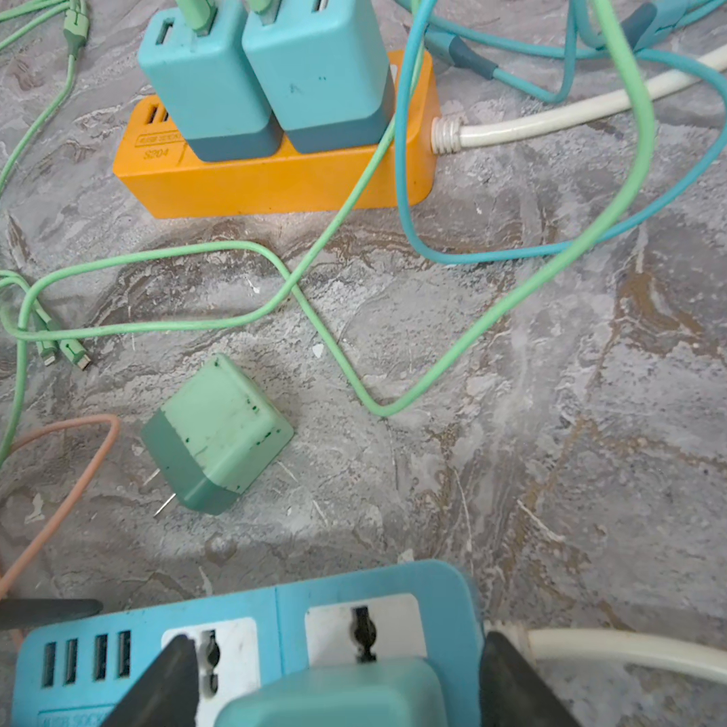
Input: How deep is the orange strip @ [279, 177] relative to the fingertips, in the gripper's pointing direction?
(A) 8 cm
(B) 16 cm
Output: (B)
Input: Shift needed to aim at the orange strip @ [279, 177], excluding any forward motion?
(A) right 3 cm, then down 8 cm
(B) right 3 cm, then up 8 cm
(C) left 3 cm, then up 8 cm
(D) left 3 cm, then down 8 cm
Output: (C)
Input: Tell me the distance from the viewpoint to the teal charger @ [335, 726].
(A) 5 cm
(B) 8 cm
Output: (B)
